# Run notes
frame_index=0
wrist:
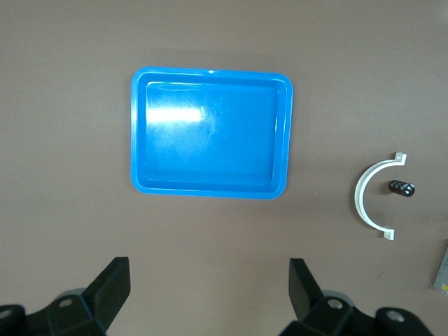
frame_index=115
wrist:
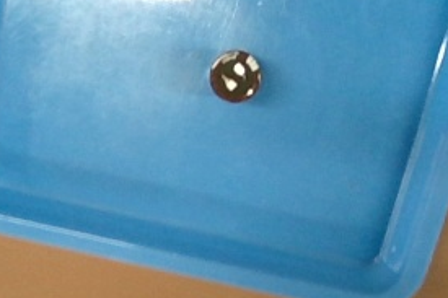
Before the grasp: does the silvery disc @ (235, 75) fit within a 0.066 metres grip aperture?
Yep.

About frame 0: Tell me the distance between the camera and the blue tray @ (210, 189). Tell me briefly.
I'd estimate 0.595 metres.

